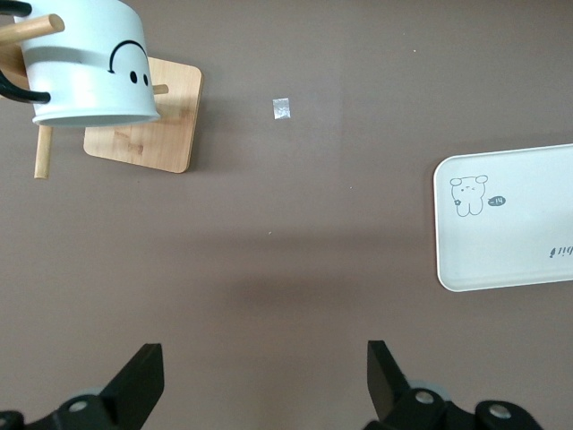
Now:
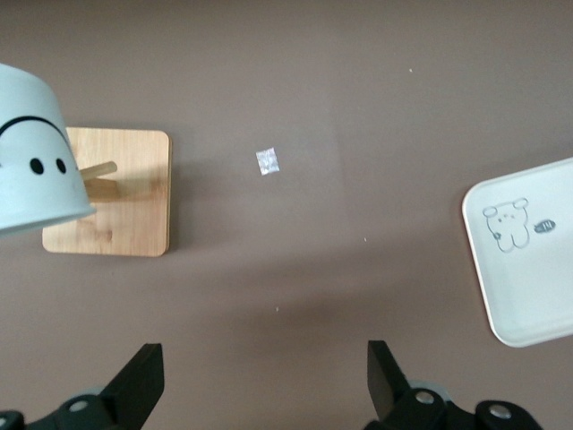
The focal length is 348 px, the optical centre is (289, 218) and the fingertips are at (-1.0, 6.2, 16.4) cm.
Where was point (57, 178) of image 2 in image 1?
[143, 88]
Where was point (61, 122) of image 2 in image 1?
[145, 48]
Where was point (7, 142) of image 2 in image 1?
[118, 57]
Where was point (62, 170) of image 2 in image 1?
[146, 83]
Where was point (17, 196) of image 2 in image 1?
[120, 95]
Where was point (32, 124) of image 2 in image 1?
[133, 47]
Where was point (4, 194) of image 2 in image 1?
[113, 92]
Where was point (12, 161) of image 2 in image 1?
[121, 71]
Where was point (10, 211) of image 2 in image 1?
[115, 104]
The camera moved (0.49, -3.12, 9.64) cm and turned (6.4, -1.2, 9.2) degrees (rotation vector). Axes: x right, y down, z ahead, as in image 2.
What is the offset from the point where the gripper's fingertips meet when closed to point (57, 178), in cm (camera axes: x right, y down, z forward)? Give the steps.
In image 1: (143, 88)
Lens distortion: small
Without the rotation = (143, 88) rotated by (-6.4, 1.2, -9.2) degrees = (141, 155)
Shift in x = 141 - 57 = 84 px
Pixels from centre = 141 - 289 = -148 px
Depth = (focal length · move right - pixels from centre · move ahead) / shift = (348 · 0.49 - (-148) · 9.64) / 84 = (170.52 - (-1426.72)) / 84 = 1597.24 / 84 = 19.0 cm
Right of the camera = (x - centre x) · depth / focal length = (57 - 289) · 19.0 / 348 = -12.7 cm
Down from the camera = (y - centre y) · depth / focal length = (178 - 218) · 19.0 / 348 = -2.2 cm
From the fingertips = (right, down, depth) - fingertips = (-12.7, -2.2, 19.0) - (-1.0, 6.2, 16.4) = (-11.7, -8.4, 2.6) cm
Between the fingers? no
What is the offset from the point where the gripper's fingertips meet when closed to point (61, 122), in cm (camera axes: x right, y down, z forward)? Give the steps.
In image 1: (145, 48)
Lens distortion: small
Without the rotation = (145, 48) rotated by (-6.4, 1.2, -9.2) degrees = (138, 118)
Shift in x = 138 - 61 = 77 px
Pixels from centre = 138 - 289 = -151 px
Depth = (focal length · move right - pixels from centre · move ahead) / shift = (348 · 0.49 - (-151) · 9.64) / 77 = (170.52 - (-1455.64)) / 77 = 1626.16 / 77 = 21.1 cm
Right of the camera ≈ -14.0 cm
Down from the camera ≈ -6.0 cm
From the fingertips = (right, down, depth) - fingertips = (-14.0, -6.0, 21.1) - (-1.0, 6.2, 16.4) = (-13.0, -12.2, 4.7) cm
Between the fingers? no
